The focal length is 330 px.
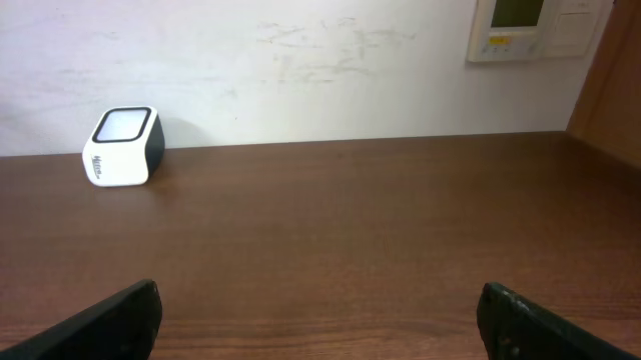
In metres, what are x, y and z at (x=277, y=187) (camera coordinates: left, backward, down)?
(0.060, -0.489, 0.013)

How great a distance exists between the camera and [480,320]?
9.4cm

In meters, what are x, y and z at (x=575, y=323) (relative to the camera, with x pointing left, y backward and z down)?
(-0.223, -0.278, 0.125)

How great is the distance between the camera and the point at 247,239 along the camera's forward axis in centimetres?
38.4

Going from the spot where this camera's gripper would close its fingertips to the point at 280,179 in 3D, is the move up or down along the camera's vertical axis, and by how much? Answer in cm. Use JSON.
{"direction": "up", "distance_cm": 3.4}

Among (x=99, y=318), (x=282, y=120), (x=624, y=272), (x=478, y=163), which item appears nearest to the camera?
(x=99, y=318)

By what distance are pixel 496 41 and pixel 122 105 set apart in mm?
666

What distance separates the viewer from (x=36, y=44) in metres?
0.51

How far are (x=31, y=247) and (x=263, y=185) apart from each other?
0.29 meters

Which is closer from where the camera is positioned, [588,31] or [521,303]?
[521,303]

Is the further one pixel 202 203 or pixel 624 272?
pixel 202 203

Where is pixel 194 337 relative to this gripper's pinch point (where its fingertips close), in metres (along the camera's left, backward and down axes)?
(0.104, -0.178, 0.100)

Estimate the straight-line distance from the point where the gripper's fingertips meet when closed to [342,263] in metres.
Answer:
0.26

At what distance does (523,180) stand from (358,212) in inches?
10.77

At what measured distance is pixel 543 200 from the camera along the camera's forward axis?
44.7 cm

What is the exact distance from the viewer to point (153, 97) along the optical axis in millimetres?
571

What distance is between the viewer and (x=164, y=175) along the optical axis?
0.53 m

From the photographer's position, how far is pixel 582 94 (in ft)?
2.05

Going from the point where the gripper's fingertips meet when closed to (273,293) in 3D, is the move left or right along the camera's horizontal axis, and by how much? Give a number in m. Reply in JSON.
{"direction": "left", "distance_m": 0.042}

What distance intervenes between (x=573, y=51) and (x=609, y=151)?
0.19m

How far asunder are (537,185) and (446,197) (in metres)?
0.15

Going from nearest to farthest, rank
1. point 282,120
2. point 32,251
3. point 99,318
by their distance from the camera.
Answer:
point 99,318, point 32,251, point 282,120

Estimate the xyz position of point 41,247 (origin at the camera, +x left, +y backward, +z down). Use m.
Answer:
(0.325, -0.379, 0.081)

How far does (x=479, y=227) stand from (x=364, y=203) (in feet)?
0.48

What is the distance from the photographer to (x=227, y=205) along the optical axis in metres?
0.45

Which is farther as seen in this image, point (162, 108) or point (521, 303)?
point (162, 108)

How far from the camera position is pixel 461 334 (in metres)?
0.27
